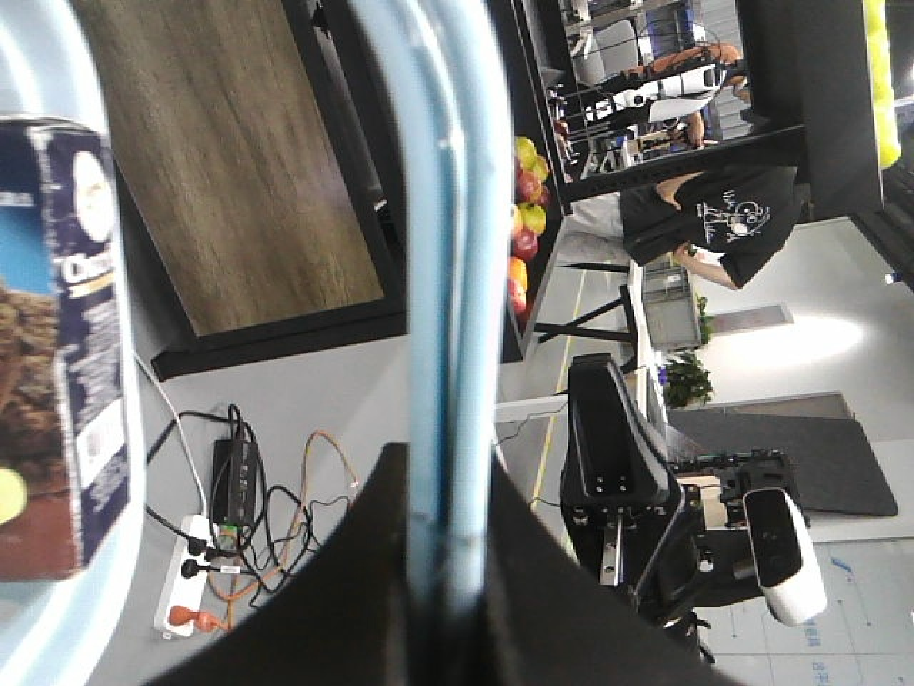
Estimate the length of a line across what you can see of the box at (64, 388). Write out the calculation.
Real size ≈ 13.3 cm
Opposite edges: (64, 120), (64, 576)
Apparent size = 576 − 120 = 456 px
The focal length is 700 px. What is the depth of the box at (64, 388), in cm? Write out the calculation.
Depth = focal length × real size / apparent size = 700 × 13.3 / 456 = 20.4 cm
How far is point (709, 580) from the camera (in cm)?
39.0
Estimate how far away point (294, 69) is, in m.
1.053
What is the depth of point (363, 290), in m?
1.207
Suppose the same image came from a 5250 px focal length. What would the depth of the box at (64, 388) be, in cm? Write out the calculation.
Depth = focal length × real size / apparent size = 5250 × 13.3 / 456 = 153.1 cm
